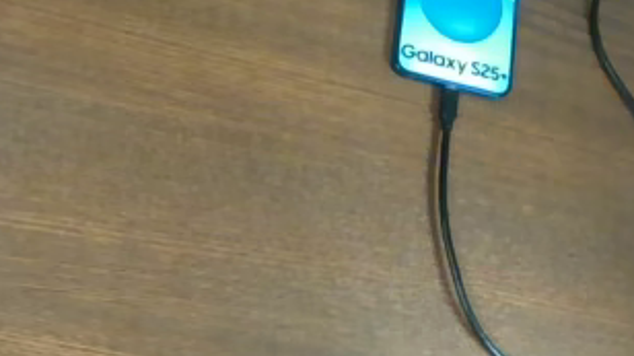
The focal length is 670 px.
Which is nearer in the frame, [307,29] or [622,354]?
[307,29]

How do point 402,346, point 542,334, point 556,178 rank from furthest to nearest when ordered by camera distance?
1. point 556,178
2. point 542,334
3. point 402,346

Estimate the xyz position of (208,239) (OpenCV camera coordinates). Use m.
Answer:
(-0.056, 0.032, 0.340)

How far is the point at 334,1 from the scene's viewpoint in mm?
393

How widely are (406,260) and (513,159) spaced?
0.096m

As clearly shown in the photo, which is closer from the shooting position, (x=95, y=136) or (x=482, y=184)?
(x=95, y=136)

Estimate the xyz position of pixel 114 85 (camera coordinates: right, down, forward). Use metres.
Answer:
(-0.105, -0.048, 0.339)

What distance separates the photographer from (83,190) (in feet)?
1.061

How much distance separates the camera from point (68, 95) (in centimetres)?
33.0

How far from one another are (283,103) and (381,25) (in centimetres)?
8.0

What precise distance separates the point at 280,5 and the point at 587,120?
20.7cm

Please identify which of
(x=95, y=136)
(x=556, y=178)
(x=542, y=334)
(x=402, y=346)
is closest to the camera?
(x=95, y=136)

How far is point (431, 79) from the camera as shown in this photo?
399mm

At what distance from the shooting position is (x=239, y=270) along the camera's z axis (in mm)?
342

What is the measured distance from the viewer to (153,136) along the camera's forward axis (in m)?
0.341

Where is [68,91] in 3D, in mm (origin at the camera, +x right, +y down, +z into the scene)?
(-126, -44, 331)

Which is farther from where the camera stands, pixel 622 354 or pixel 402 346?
pixel 622 354

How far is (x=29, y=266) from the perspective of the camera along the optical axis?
1.008 ft

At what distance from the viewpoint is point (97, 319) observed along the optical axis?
1.027 feet

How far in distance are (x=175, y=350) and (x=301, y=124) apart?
0.138m

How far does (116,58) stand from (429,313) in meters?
0.217

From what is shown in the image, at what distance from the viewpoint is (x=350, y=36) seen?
0.392m

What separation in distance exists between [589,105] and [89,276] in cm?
32.2
